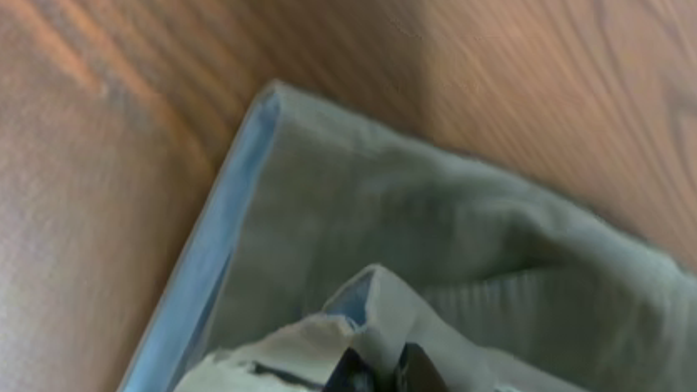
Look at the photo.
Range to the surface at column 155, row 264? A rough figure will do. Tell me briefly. I'd estimate 22 centimeters.
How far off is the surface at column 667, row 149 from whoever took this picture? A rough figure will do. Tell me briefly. It's about 36 centimeters away.
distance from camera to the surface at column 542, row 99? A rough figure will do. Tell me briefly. The surface at column 542, row 99 sits about 31 centimeters away.
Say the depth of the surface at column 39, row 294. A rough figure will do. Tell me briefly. Close to 20 centimeters.
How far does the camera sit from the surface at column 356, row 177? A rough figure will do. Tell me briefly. Depth: 25 centimeters.
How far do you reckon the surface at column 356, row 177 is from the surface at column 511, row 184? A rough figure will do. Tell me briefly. Roughly 10 centimeters.
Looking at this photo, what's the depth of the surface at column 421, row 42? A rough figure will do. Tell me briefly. 27 centimeters from the camera.
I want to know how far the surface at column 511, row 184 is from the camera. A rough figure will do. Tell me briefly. I'd estimate 29 centimeters.
